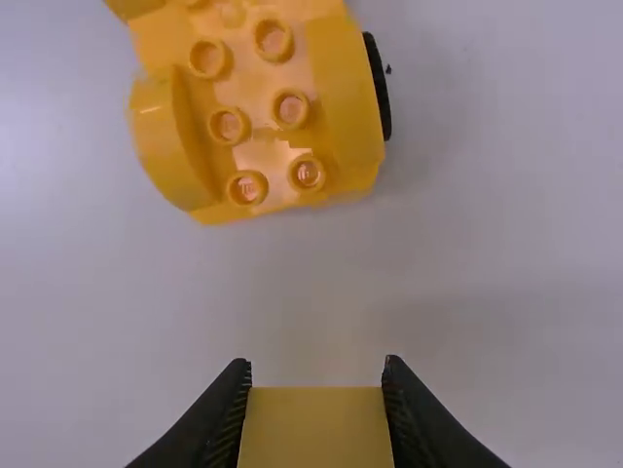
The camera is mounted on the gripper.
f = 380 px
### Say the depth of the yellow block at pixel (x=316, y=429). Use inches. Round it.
3

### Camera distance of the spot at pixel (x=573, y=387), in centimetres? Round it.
12

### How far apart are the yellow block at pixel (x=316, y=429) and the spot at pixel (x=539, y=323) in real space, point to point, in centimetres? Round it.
8

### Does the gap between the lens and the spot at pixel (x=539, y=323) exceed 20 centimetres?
No.

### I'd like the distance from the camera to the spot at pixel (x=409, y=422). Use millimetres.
76

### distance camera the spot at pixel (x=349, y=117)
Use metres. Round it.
0.08

